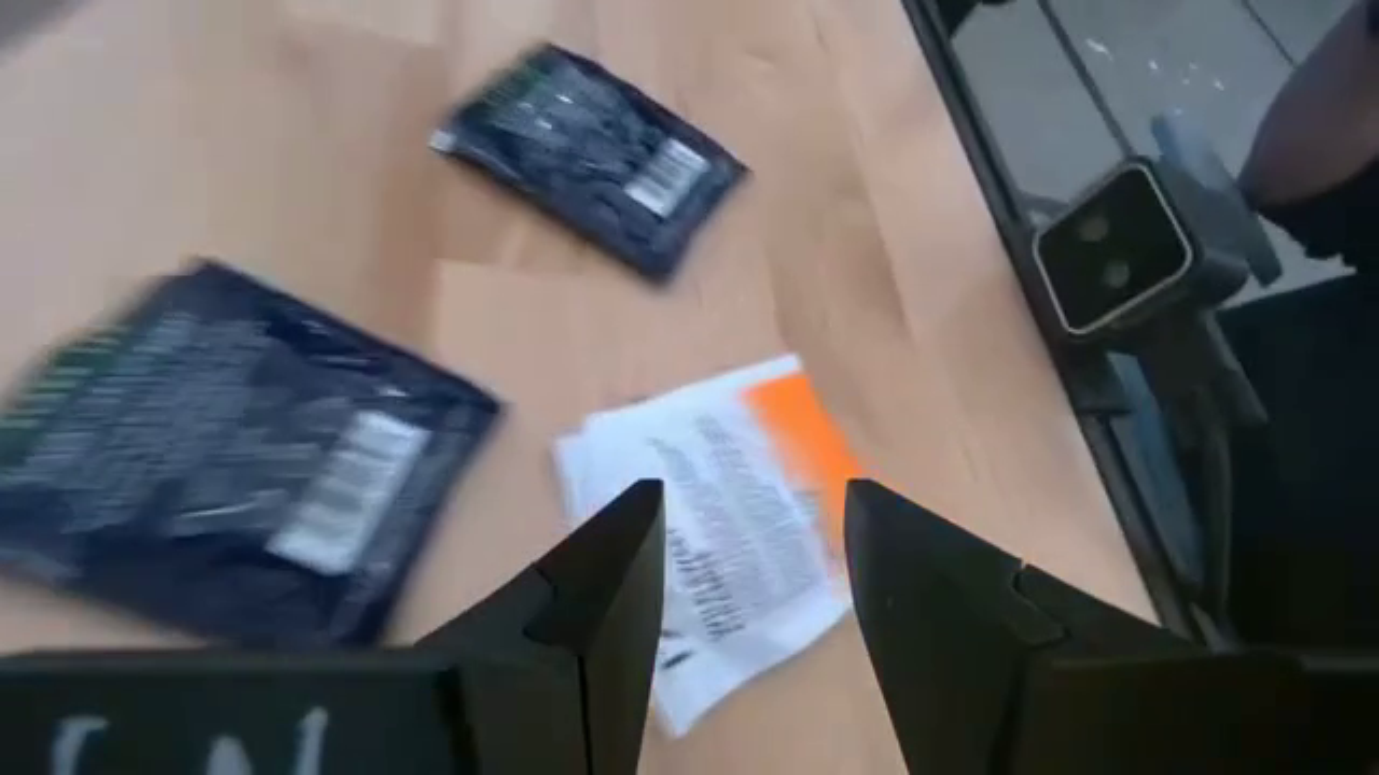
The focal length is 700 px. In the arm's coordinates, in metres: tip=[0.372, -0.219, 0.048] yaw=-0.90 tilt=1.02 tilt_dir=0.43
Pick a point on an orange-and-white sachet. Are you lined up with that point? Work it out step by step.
Orange-and-white sachet: pixel (722, 528)
Going straight down, the gripper lands at: (667, 603)
Gap right in the picture ≈ 0.012 m
Gap up in the picture ≈ 0.018 m
Picture right, in the arm's axes = (cos(yaw), sin(yaw)) = (cos(-0.90), sin(-0.90)) = (0.622, -0.783)
Picture up, in the arm's axes = (-sin(yaw), cos(yaw)) = (0.783, 0.622)
Move = gap right × picture right + gap up × picture up = 0.012 × (0.622, -0.783) + 0.018 × (0.783, 0.622) = (0.022, 0.002) m
Target = tip + move = (0.372, -0.219) + (0.022, 0.002) = (0.394, -0.217) m
Distance to move = √(0.022² + 0.002²) = 0.022 m
Lined up (within 0.02 m)? 0.022 ≥ 0.02, so no
